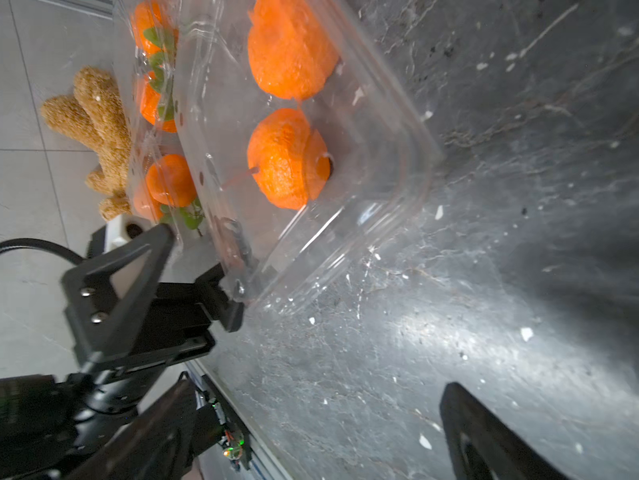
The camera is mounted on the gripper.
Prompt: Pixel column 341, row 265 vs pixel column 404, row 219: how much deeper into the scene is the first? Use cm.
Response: Looks like 4.5 centimeters.

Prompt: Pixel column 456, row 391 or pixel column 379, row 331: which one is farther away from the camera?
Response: My answer is pixel column 379, row 331.

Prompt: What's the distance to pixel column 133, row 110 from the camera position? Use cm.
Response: I'd estimate 30.6 centimeters.

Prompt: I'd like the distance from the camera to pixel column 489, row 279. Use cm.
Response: The depth is 12.4 centimeters.

